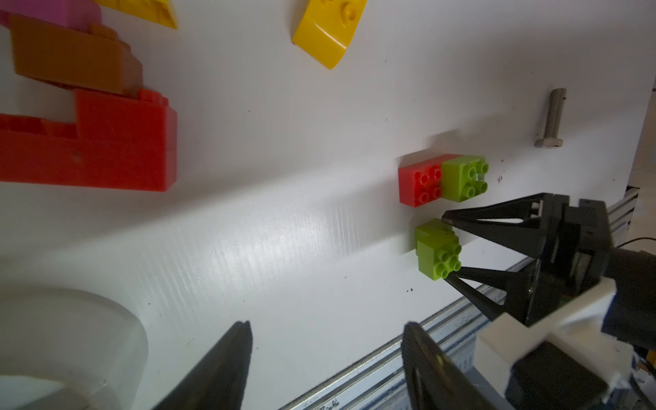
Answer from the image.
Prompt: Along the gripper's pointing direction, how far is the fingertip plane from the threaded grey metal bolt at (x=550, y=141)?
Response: 21.5 cm.

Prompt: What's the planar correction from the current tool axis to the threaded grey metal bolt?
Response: Right: 26.8 cm and up: 2.8 cm.

